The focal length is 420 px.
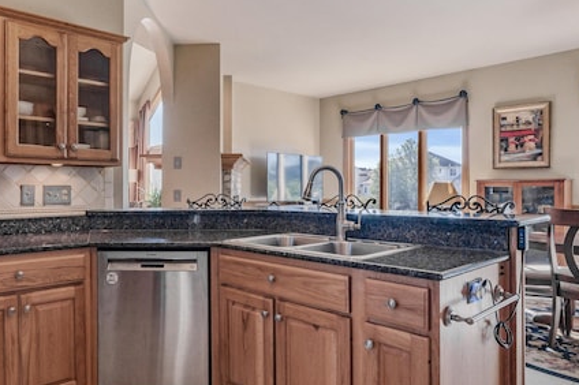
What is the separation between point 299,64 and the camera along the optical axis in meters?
5.34

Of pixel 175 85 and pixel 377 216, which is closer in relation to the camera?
pixel 377 216

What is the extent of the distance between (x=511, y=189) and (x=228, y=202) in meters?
3.85

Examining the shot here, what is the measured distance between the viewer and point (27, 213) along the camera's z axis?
7.96 feet

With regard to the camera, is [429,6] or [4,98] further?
[429,6]

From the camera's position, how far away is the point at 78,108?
2.41m

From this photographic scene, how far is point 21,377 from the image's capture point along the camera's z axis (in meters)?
1.90

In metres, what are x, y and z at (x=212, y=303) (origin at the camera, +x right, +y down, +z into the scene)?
(-0.42, 0.59, 2.22)

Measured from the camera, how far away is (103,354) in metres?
2.17

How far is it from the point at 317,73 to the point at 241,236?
3841mm

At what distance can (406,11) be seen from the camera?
378 centimetres

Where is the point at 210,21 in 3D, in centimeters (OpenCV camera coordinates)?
(-74, -159, 383)

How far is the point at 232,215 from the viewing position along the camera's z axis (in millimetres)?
2826

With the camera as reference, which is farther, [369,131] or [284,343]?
[369,131]

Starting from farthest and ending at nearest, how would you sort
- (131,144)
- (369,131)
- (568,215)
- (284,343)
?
(131,144), (369,131), (568,215), (284,343)

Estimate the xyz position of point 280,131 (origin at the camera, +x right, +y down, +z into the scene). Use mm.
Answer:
(-162, -957, 6618)

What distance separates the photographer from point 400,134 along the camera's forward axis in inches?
260

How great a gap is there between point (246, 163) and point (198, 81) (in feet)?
4.31

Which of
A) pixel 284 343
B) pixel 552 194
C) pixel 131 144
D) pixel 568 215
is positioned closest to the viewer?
pixel 284 343

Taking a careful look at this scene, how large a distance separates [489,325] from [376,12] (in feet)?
9.61

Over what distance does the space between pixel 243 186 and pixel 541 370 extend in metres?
3.99

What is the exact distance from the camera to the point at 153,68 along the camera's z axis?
288 inches

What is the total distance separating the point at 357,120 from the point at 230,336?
5.24 metres
